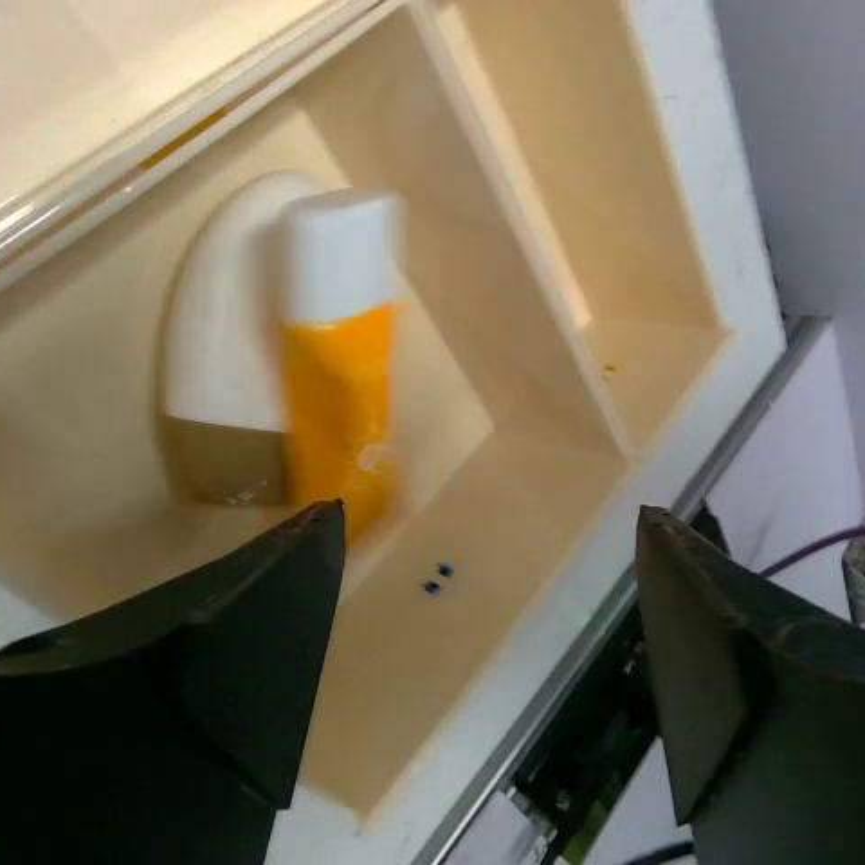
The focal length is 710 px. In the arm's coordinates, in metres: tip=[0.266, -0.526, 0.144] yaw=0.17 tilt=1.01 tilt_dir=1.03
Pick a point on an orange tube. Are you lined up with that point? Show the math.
Orange tube: at (337, 388)
Where the gripper would land if it went straight down: (303, 463)
Offset right in the picture: about 0.001 m
Offset up in the picture: about 0.023 m
Picture right, in the arm's axes = (cos(yaw), sin(yaw)) = (cos(0.17), sin(0.17)) = (0.986, 0.169)
Picture up, in the arm's axes = (-sin(yaw), cos(yaw)) = (-0.169, 0.986)
Move = offset right * picture right + offset up * picture up = 0.001 * (0.986, 0.169) + 0.023 * (-0.169, 0.986) = (-0.003, 0.023) m
Target = tip + move = (0.266, -0.526) + (-0.003, 0.023) = (0.263, -0.503) m
Length of the move = sqrt((-0.003)^2 + 0.023^2) = 0.023 m
Lined up (within 0.02 m)? 0.023 >= 0.02, so no
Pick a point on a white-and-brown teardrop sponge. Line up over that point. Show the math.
White-and-brown teardrop sponge: at (215, 370)
Where the gripper would land if it went straight down: (303, 463)
Offset right in the picture: about -0.019 m
Offset up in the picture: about 0.027 m
Picture right, in the arm's axes = (cos(yaw), sin(yaw)) = (cos(0.17), sin(0.17)) = (0.986, 0.169)
Picture up, in the arm's axes = (-sin(yaw), cos(yaw)) = (-0.169, 0.986)
Move = offset right * picture right + offset up * picture up = -0.019 * (0.986, 0.169) + 0.027 * (-0.169, 0.986) = (-0.023, 0.023) m
Target = tip + move = (0.266, -0.526) + (-0.023, 0.023) = (0.243, -0.503) m
Length of the move = sqrt((-0.023)^2 + 0.023^2) = 0.033 m
Lined up before moving (within 0.02 m)? 0.033 >= 0.02, so no
